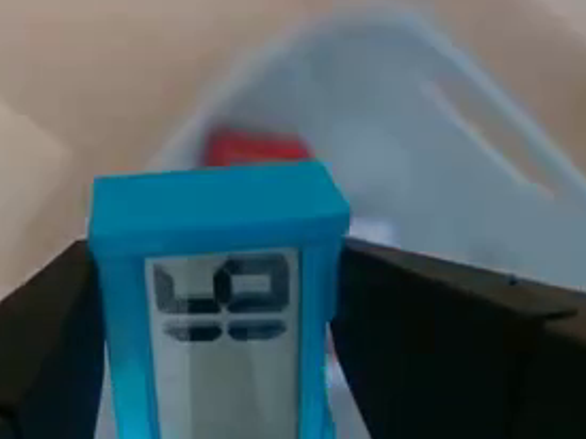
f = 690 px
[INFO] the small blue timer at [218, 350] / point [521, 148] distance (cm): 21.0
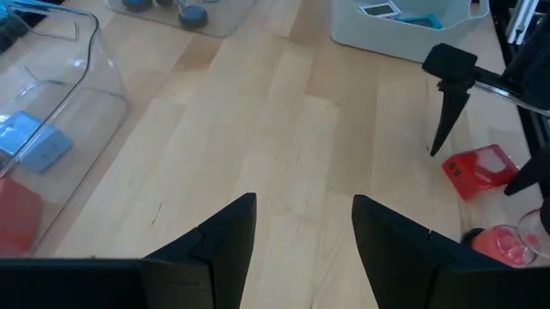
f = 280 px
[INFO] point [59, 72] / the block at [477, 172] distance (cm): 53.1
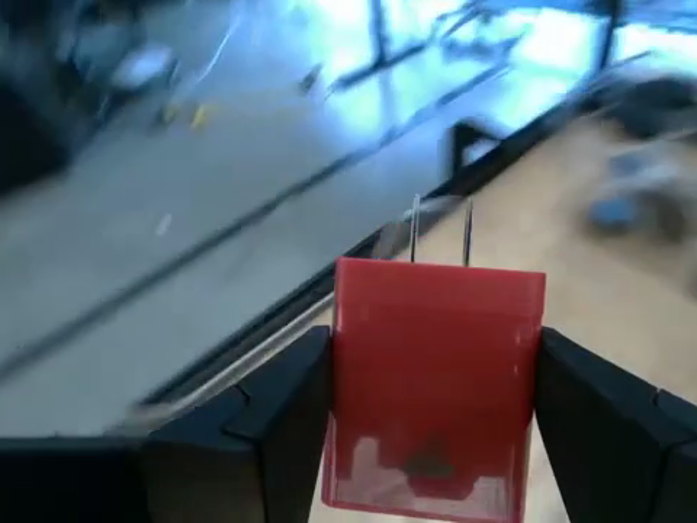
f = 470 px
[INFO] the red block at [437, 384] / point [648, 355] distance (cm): 29.4
